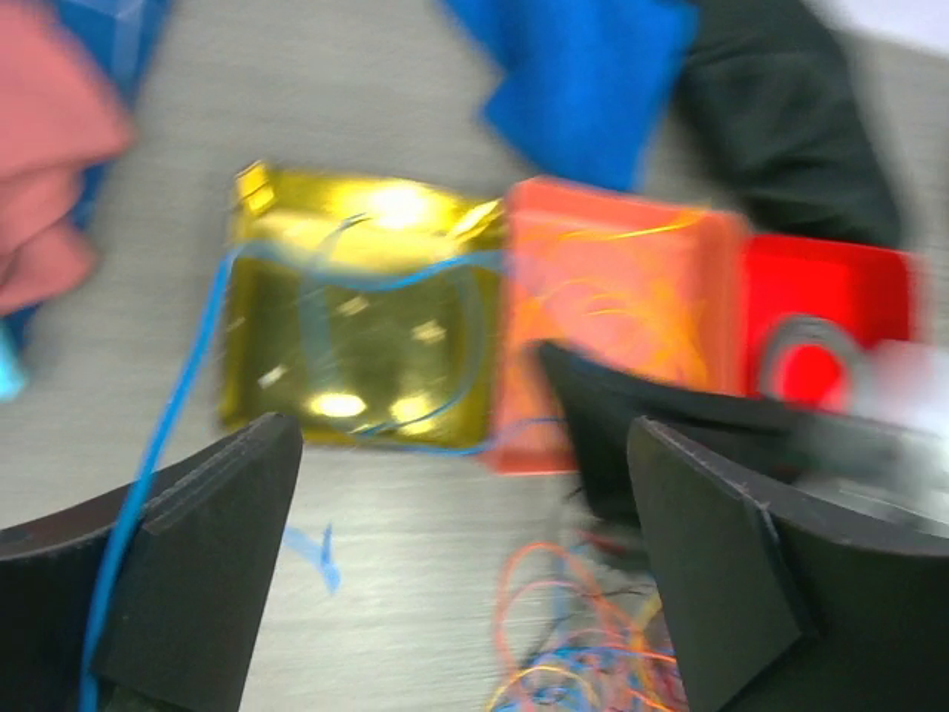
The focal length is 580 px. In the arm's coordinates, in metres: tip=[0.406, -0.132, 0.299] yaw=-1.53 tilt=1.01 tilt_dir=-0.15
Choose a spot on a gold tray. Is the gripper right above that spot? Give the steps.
Gold tray: at (374, 359)
Spot straight below the gripper: (353, 424)
Error right in the image ≈ 0.013 m
Error up in the image ≈ 0.046 m
Image right, in the arm's axes = (cos(yaw), sin(yaw)) = (cos(-1.53), sin(-1.53)) = (0.041, -0.999)
Image up, in the arm's axes = (-sin(yaw), cos(yaw)) = (0.999, 0.041)
Move = error right · image right + error up · image up = 0.013 · (0.041, -0.999) + 0.046 · (0.999, 0.041) = (0.046, -0.011) m
New position = tip + move = (0.406, -0.132) + (0.046, -0.011) = (0.452, -0.143) m
Length of the move = √(0.046² + (-0.011)²) = 0.047 m
Lined up (within 0.02 m)? 0.047 ≥ 0.02, so no
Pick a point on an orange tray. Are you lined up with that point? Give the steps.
Orange tray: at (627, 278)
Spot straight below the gripper: (353, 424)
Error right in the image ≈ 0.216 m
Error up in the image ≈ 0.117 m
Image right, in the arm's axes = (cos(yaw), sin(yaw)) = (cos(-1.53), sin(-1.53)) = (0.041, -0.999)
Image up, in the arm's axes = (-sin(yaw), cos(yaw)) = (0.999, 0.041)
Move = error right · image right + error up · image up = 0.216 · (0.041, -0.999) + 0.117 · (0.999, 0.041) = (0.126, -0.211) m
New position = tip + move = (0.406, -0.132) + (0.126, -0.211) = (0.532, -0.343) m
Length of the move = √(0.126² + (-0.211)²) = 0.246 m
Lined up (within 0.02 m)? 0.246 ≥ 0.02, so no
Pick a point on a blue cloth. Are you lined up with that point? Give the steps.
Blue cloth: at (587, 66)
Spot straight below the gripper: (353, 424)
Error right in the image ≈ 0.157 m
Error up in the image ≈ 0.261 m
Image right, in the arm's axes = (cos(yaw), sin(yaw)) = (cos(-1.53), sin(-1.53)) = (0.041, -0.999)
Image up, in the arm's axes = (-sin(yaw), cos(yaw)) = (0.999, 0.041)
Move = error right · image right + error up · image up = 0.157 · (0.041, -0.999) + 0.261 · (0.999, 0.041) = (0.267, -0.146) m
New position = tip + move = (0.406, -0.132) + (0.267, -0.146) = (0.673, -0.278) m
Length of the move = √(0.267² + (-0.146)²) = 0.304 m
Lined up (within 0.02 m)? 0.304 ≥ 0.02, so no
